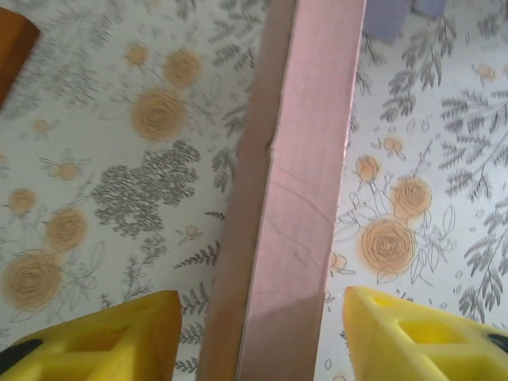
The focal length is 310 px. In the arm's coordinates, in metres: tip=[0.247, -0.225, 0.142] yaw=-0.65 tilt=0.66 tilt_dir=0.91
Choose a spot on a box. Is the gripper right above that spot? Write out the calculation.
Box: pixel (263, 321)
Where the gripper would land: (262, 304)
Error right in the image ~ 0.000 m
Error up in the image ~ -0.002 m
Image right, in the arm's axes = (cos(yaw), sin(yaw)) = (cos(-0.65), sin(-0.65)) = (0.796, -0.605)
Image up, in the arm's axes = (-sin(yaw), cos(yaw)) = (0.605, 0.796)
Move = error right * image right + error up * image up = 0.000 * (0.796, -0.605) + (-0.002) * (0.605, 0.796) = (-0.001, -0.002) m
Goal = tip + move = (0.247, -0.225) + (-0.001, -0.002) = (0.246, -0.227) m
Length of the move = sqrt((-0.001)**2 + (-0.002)**2) = 0.002 m
Lined up (within 0.02 m)? 0.002 < 0.02, so yes
